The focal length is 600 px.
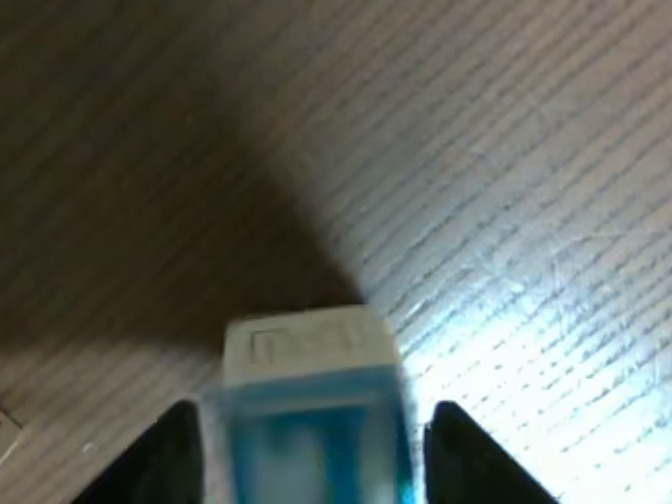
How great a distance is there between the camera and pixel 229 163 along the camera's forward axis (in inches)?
4.56

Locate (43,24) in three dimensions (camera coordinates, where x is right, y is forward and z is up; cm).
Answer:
(-5.5, 10.7, 4.2)

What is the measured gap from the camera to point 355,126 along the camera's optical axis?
0.116 m

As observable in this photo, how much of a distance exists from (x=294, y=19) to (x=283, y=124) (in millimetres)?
20

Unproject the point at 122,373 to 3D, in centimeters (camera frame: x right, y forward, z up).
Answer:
(-4.5, 12.4, -2.5)

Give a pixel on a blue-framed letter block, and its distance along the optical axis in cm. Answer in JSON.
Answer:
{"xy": [309, 377], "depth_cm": 9.2}

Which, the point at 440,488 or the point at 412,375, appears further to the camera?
the point at 412,375

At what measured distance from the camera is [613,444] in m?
0.137

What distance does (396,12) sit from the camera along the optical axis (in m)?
0.111

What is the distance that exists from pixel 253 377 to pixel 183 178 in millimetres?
44

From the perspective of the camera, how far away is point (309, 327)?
113mm

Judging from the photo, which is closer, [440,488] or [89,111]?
[440,488]

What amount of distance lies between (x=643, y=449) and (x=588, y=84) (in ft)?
0.268

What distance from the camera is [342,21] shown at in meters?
0.111

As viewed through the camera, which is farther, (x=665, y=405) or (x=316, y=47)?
(x=665, y=405)

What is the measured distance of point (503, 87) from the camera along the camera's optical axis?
4.59 inches

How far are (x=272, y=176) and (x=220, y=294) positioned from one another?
2.6 centimetres

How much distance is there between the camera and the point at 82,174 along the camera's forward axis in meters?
0.114
